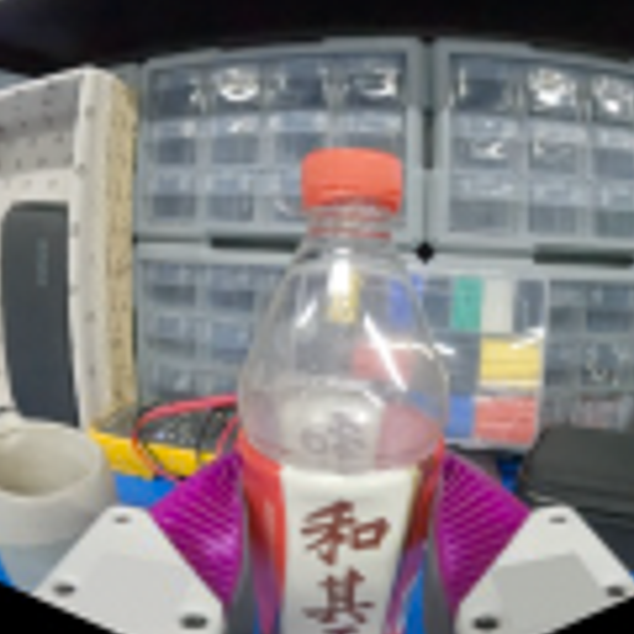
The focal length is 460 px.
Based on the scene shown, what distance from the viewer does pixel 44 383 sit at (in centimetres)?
37.1

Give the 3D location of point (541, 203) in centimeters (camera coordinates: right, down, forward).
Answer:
(18.7, -9.1, 34.5)

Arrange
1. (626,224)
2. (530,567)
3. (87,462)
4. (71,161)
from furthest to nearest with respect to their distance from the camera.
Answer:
(71,161) → (626,224) → (87,462) → (530,567)

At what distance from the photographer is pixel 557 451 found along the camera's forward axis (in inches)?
11.03

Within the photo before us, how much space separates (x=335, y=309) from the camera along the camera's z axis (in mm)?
105

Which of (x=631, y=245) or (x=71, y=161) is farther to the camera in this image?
(x=71, y=161)

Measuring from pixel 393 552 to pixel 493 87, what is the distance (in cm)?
35.6

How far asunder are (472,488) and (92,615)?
96 millimetres

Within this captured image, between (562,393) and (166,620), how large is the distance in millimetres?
396

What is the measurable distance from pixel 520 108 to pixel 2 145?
55.6cm

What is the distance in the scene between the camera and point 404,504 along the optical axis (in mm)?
104

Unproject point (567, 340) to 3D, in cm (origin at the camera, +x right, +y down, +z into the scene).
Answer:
(22.0, 2.6, 36.5)

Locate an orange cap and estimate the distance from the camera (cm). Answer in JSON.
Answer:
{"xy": [351, 182], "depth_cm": 10.9}

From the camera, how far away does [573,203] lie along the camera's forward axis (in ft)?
1.113

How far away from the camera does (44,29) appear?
37.1cm

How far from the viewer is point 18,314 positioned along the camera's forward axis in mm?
362

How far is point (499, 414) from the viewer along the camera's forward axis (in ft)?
1.007

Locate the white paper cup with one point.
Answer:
(34, 488)

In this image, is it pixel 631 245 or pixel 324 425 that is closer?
pixel 324 425
